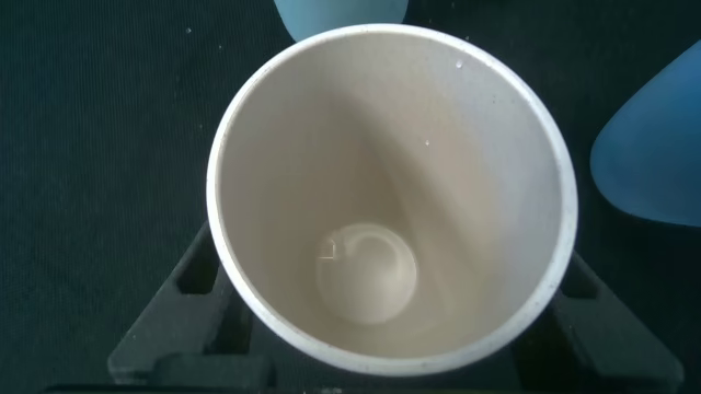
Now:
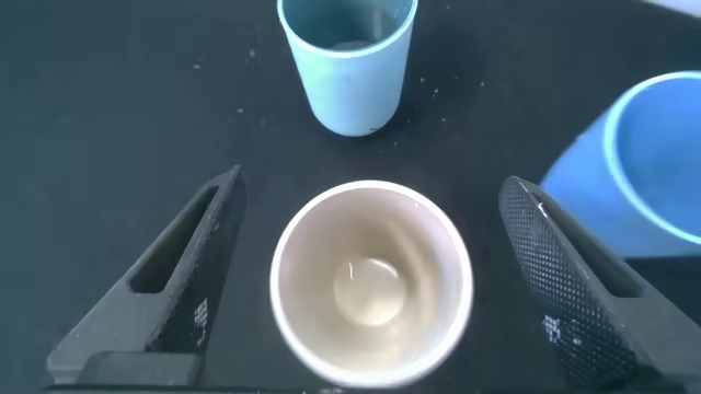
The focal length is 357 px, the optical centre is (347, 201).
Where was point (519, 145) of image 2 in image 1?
[575, 71]
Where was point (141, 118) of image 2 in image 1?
[50, 44]
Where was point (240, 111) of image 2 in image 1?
[183, 29]
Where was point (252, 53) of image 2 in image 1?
out of view
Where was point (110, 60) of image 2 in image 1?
out of view
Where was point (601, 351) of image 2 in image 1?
on the gripper
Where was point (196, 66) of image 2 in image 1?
out of view
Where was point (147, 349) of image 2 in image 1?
on the gripper
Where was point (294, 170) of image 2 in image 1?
hidden
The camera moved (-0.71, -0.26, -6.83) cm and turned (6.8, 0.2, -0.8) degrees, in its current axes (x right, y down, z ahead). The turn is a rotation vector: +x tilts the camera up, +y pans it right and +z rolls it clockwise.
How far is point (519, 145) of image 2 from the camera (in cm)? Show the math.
Same point in image 1: (575, 71)
Lens distortion: small
Corrected for the turn = (575, 71) rotated by (-6.8, -0.2, 0.8) degrees = (567, 120)
Parallax in x = 567 - 519 = 48 px
Pixels from centre = 567 - 347 = 220 px
Depth = (focal length * move right - pixels from centre * move ahead) / parallax = (357 * (-0.71) - 220 * (-6.83)) / 48 = (-253.47 - (-1502.6)) / 48 = 1249.13 / 48 = 26.0 cm
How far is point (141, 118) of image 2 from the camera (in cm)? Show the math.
Same point in image 1: (50, 44)
Lens distortion: small
Corrected for the turn = (50, 44) rotated by (-6.8, -0.2, 0.8) degrees = (63, 88)
Parallax in x = 63 - 141 = -78 px
Pixels from centre = 63 - 347 = -284 px
Depth = (focal length * move right - pixels from centre * move ahead) / parallax = (357 * (-0.71) - (-284) * (-6.83)) / (-78) = (-253.47 - 1939.72) / (-78) = -2193.19 / (-78) = 28.1 cm
